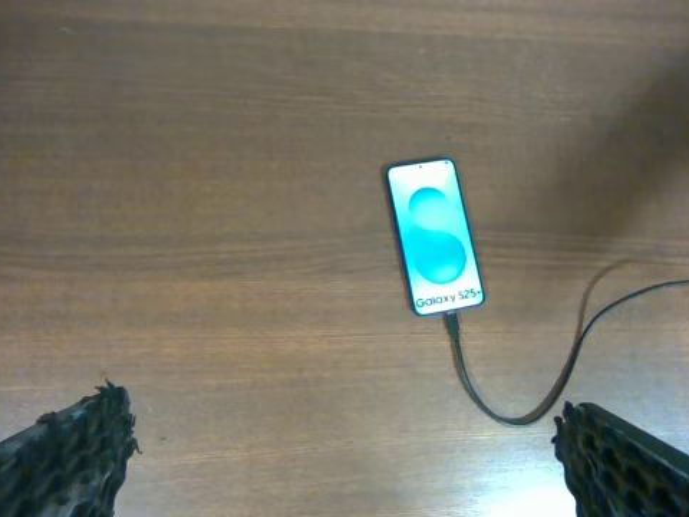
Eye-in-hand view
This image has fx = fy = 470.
Operator: How far away from the viewer does the spot at (355, 253) sit in centimetres? Leave out the unit.
Robot: 47.9
Operator: Find the real distance, not the image one, between the spot at (483, 305) and the spot at (528, 361). [centimetres] Leave out the unit.
Robot: 7.5
Operator: So how far away from us is the spot at (483, 305) in this picture in centimetres? Leave out the unit.
Robot: 48.3
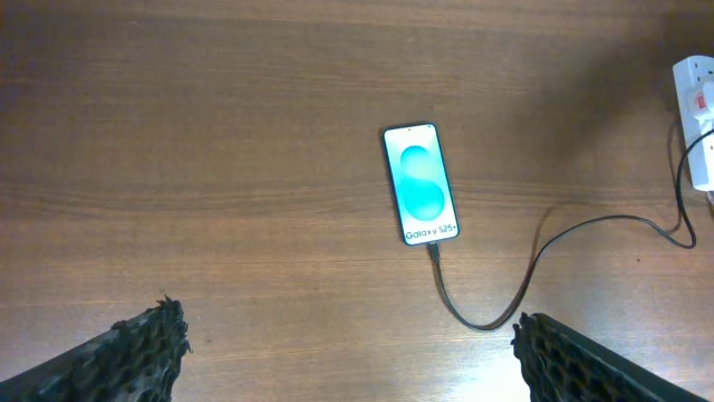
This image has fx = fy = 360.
Operator: How far away from the viewer does the spot at (415, 314) sit in centimetres? Leave out the unit.
Robot: 46.2
Operator: Find the real distance, not the image one, between the spot at (23, 175) and the spot at (257, 54). [centimetres] Leave out the unit.
Robot: 32.2
Operator: So how far away from us is the spot at (23, 175) in this picture in centimetres? Leave out the unit.
Robot: 43.4
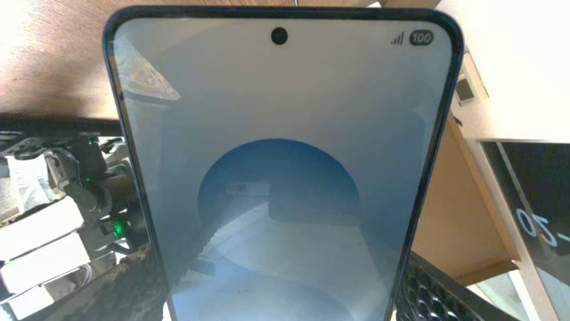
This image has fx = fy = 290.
Operator: How far away from the viewer does the spot at (327, 144) sit in centimetres? Leave out the unit.
Robot: 7.2
Operator: Find the real distance, not the image one, between the spot at (298, 60) and the spot at (352, 111). [centimetres] Leave out the unit.
Robot: 1.7
Operator: So how far away from us is the spot at (513, 153) in this picture in centimetres? Leave out the unit.
Robot: 82.4
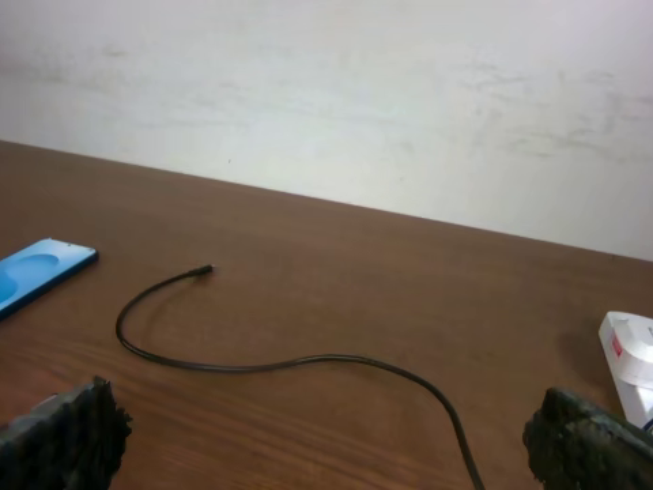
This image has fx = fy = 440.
Operator: How far away from the viewer does the spot at (42, 221) sit in centimetres? Leave out the unit.
Robot: 54.0
Operator: Find the real distance, not the image one, between the spot at (42, 221) and the spot at (355, 287). [centimetres] Leave out the unit.
Robot: 39.3
Operator: So how far away from us is the spot at (475, 60) in this picture in centimetres? Leave out the unit.
Robot: 52.6
